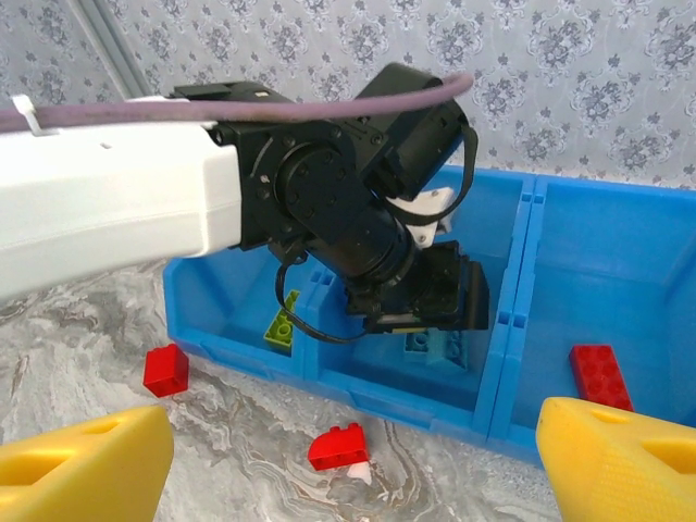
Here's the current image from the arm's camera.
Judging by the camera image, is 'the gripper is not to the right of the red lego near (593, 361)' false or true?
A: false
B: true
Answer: B
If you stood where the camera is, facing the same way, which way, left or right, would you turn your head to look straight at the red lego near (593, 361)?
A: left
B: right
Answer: B
